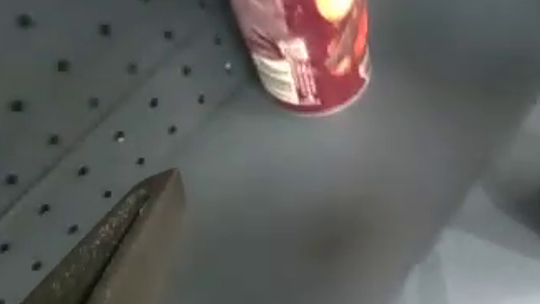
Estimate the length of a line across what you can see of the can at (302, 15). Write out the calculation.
Physical span: about 6.6 cm
Edge pixels: (237, 17), (366, 14)
Span in pixels = sqrt((366 - 237)^2 + (17 - 14)^2) = 129 px
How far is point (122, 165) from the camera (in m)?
0.29
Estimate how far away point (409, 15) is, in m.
0.34
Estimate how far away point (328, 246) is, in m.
0.28
